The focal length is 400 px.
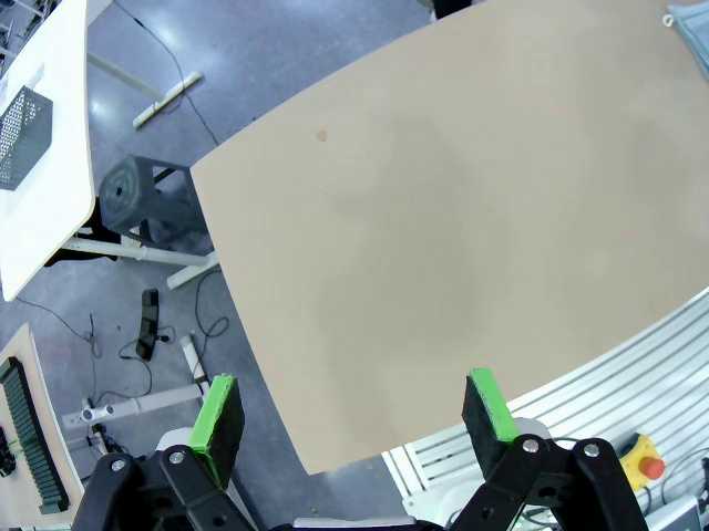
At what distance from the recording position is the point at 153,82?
78.49 inches

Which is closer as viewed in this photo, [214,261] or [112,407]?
[112,407]

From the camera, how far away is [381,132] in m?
0.607

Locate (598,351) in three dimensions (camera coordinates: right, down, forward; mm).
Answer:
(348, 111, 490)

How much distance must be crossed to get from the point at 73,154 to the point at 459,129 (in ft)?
3.170

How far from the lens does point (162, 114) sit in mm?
1936

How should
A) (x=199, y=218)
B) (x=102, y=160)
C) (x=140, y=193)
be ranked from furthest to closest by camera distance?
(x=102, y=160), (x=199, y=218), (x=140, y=193)

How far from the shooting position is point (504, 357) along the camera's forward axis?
529mm

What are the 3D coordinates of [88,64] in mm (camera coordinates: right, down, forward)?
(-2018, -1589, 2285)

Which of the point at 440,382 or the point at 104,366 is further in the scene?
the point at 104,366

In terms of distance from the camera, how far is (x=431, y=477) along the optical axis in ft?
2.217

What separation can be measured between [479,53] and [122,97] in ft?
7.766

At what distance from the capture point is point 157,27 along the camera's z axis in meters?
2.058

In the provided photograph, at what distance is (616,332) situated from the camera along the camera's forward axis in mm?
483

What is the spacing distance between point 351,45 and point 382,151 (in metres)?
1.313

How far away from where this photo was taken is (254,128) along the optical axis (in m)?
0.679

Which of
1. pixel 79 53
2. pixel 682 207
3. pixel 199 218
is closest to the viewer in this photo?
pixel 682 207

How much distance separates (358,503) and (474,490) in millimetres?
1059

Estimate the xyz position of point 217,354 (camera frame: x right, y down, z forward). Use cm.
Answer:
(-60.2, 36.3, 169.8)

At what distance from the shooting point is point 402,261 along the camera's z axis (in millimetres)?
583

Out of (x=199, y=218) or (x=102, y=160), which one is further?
(x=102, y=160)

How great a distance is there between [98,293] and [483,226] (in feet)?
7.167

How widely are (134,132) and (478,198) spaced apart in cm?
216.3
